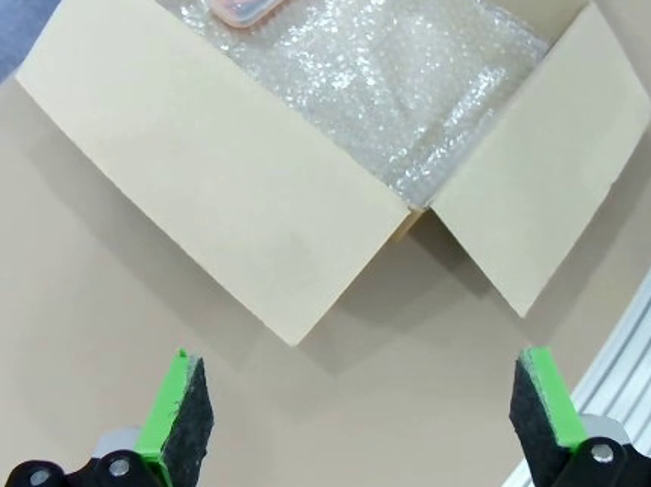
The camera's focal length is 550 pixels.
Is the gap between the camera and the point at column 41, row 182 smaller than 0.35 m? Nope.
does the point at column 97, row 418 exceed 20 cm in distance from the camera Yep.
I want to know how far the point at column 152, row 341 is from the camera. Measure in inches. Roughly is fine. 17
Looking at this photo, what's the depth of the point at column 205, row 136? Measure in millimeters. 380
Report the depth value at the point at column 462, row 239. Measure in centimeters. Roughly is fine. 36
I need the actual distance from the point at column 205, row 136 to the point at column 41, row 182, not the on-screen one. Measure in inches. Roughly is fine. 7
